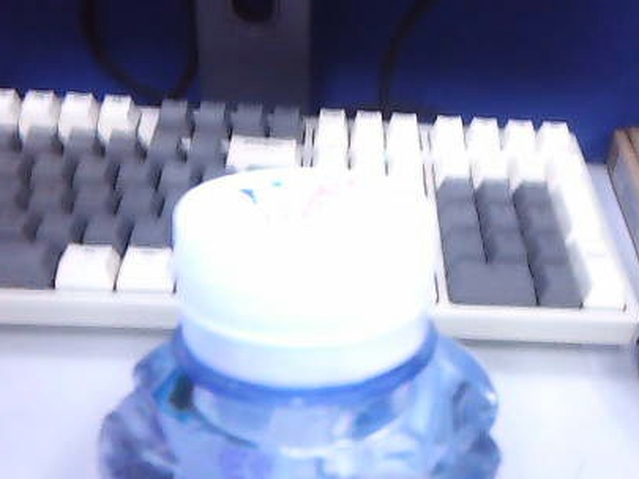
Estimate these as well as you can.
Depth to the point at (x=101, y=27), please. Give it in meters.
0.475m
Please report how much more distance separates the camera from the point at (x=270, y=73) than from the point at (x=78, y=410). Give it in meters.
0.139m
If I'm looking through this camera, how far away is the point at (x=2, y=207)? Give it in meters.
0.328m
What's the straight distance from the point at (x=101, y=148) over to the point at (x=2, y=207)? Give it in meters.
0.058m
